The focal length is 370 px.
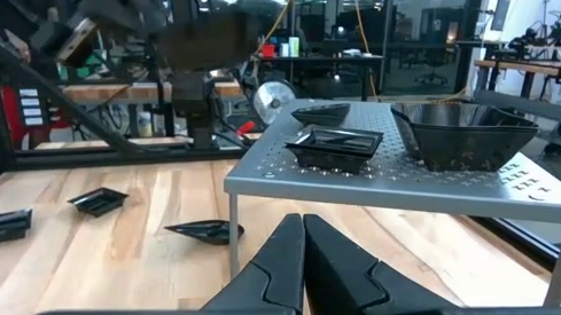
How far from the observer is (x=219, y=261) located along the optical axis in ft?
1.374

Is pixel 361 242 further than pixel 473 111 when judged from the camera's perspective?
Yes

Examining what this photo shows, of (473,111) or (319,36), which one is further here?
(319,36)

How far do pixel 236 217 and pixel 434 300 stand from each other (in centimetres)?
22.4

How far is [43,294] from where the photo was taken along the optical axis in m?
0.357

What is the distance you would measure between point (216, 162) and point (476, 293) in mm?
511

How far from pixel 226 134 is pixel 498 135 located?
1.958 ft

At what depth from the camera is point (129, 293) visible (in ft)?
1.195

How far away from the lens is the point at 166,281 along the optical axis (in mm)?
383

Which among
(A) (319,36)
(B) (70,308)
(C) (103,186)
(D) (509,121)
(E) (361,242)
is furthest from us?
(A) (319,36)

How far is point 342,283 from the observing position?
2.71 inches

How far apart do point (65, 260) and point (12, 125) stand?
0.388 meters

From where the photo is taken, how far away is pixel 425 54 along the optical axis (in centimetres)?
369.5

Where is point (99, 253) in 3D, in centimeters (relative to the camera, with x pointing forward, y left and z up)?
(42.8, 21.4, -11.4)

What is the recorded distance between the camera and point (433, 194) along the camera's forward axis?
0.771 ft

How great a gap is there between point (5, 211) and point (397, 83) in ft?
12.272

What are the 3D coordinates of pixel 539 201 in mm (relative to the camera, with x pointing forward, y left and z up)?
(226, -158, -27)

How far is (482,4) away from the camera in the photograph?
11.059ft

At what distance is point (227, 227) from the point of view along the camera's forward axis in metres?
0.472

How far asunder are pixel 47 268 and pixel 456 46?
3918mm

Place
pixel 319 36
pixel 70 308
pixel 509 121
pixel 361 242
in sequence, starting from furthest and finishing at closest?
1. pixel 319 36
2. pixel 361 242
3. pixel 70 308
4. pixel 509 121

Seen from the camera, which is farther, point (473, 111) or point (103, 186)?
point (103, 186)

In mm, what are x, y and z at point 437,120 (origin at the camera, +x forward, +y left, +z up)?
(295, -124, 29)
